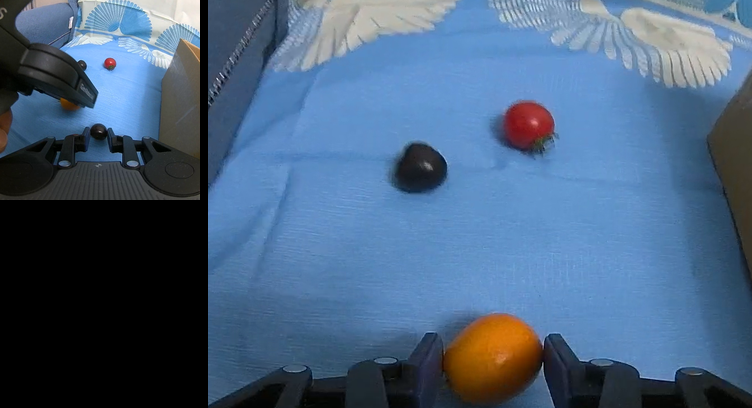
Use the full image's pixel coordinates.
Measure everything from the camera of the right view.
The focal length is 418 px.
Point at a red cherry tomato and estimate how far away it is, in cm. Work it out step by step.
Position in the image: (528, 124)
Endpoints: (500, 127), (555, 127)
Span in pixels = 555 − 500 = 55 px
Actual span ≈ 3.4 cm
Distance = focal length × actual span ÷ span in pixels = 418 × 3.4 ÷ 55 = 25.8 cm
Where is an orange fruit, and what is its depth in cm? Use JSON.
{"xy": [494, 359], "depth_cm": 13.5}
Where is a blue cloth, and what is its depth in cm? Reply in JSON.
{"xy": [563, 233], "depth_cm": 23.1}
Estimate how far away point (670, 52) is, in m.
0.336
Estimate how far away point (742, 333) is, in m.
0.215
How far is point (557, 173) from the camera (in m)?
0.253
